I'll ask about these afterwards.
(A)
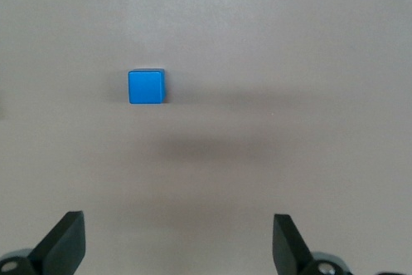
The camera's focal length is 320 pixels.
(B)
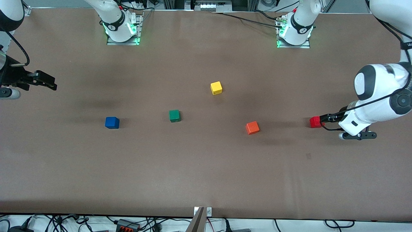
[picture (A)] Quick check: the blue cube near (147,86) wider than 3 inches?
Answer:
Nope.
